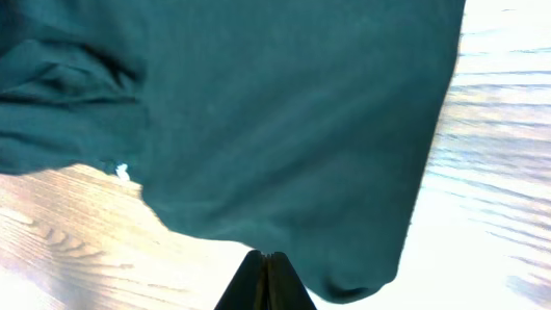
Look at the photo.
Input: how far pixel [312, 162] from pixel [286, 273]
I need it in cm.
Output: Roughly 14.8 centimetres in a straight line.
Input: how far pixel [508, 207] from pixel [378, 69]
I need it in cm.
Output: Roughly 10.1 centimetres in a straight line.
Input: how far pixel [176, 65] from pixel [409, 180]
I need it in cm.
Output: Roughly 17.9 centimetres in a straight line.
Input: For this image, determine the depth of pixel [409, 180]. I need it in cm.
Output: It's about 20.1 centimetres away.
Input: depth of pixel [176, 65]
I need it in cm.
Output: Looks like 24.7 centimetres.
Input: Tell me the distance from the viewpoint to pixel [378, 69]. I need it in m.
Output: I'd say 0.187 metres.
